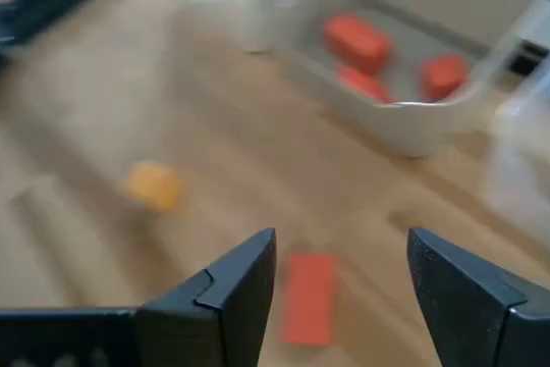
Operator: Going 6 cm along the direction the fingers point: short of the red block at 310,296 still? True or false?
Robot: True
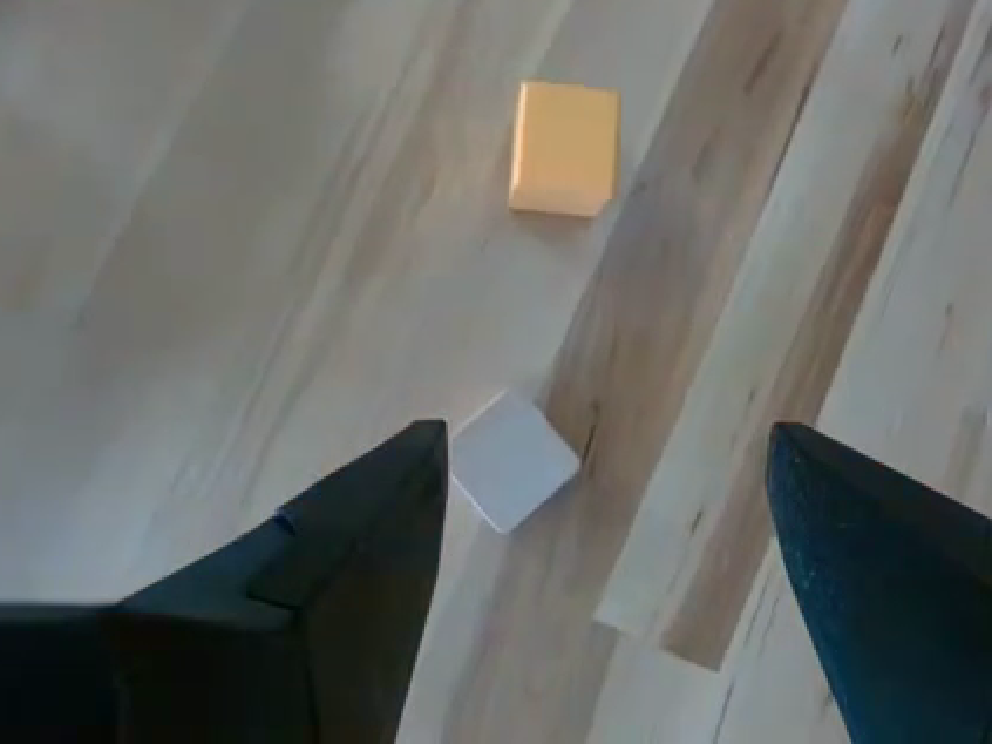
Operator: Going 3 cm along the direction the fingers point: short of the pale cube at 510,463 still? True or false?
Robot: True
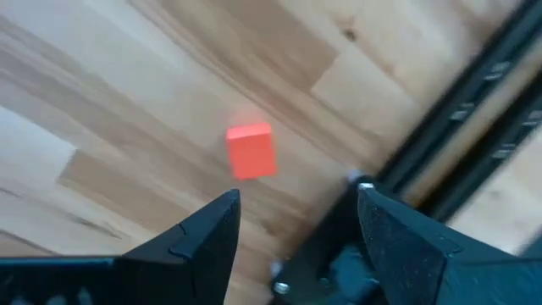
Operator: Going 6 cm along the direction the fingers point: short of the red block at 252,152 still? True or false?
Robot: True
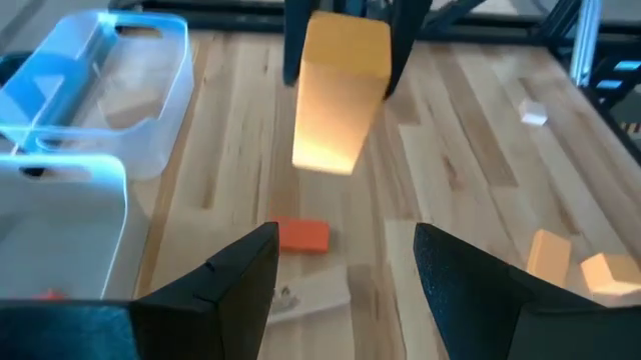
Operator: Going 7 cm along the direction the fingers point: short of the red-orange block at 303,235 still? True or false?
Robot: True
